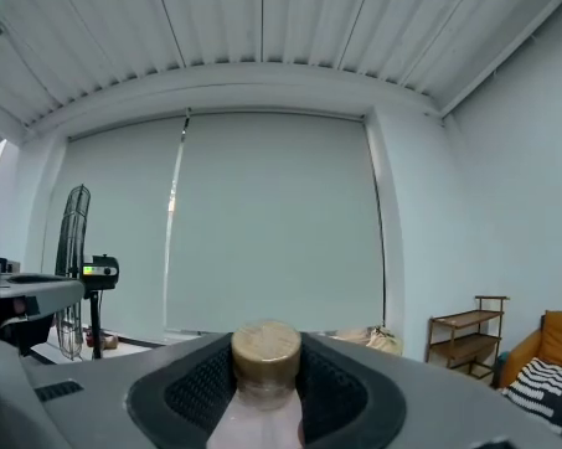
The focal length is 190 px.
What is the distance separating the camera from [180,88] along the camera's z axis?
141.2 cm

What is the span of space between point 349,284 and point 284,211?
0.76m

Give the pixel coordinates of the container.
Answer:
[263, 428]

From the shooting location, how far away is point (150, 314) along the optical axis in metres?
1.16

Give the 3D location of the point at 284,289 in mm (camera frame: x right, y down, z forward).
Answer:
(31, 474, 1313)

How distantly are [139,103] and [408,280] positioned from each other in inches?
112.59

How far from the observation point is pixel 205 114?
5.275ft

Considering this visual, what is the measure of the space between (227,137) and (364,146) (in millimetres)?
1285

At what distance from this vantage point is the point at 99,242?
1235 mm

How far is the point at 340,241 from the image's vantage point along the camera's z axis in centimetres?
145.3

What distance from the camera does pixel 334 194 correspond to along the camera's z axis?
60.74 inches

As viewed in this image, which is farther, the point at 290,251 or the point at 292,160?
the point at 292,160

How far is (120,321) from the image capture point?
111.3cm

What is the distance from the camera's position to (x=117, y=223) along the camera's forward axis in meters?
1.29

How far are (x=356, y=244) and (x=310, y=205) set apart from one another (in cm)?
49.1

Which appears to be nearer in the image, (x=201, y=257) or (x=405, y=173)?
(x=201, y=257)

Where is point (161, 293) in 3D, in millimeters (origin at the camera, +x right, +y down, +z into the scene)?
(-907, 517, 1209)
